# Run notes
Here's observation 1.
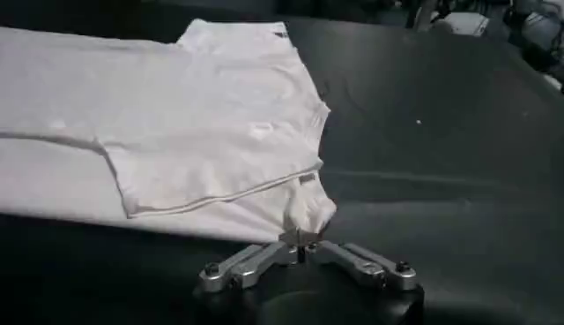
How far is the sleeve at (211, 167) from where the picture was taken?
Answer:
About 277 mm.
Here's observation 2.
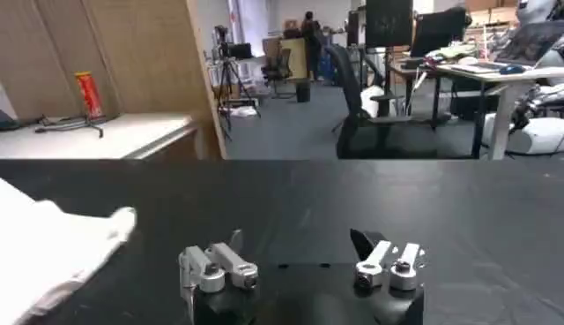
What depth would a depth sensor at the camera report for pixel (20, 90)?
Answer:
Depth: 1801 mm.
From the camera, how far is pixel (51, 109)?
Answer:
It's 1824 mm away.
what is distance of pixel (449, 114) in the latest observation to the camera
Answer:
Close to 3360 mm.
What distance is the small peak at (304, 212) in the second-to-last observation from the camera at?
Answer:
It's about 226 mm away.
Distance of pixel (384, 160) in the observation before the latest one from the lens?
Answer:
Maybe 320 mm.
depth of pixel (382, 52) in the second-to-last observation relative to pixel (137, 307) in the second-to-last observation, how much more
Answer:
by 324 mm
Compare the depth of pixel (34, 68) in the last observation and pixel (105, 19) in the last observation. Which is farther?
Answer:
Pixel (34, 68) in the last observation is farther.
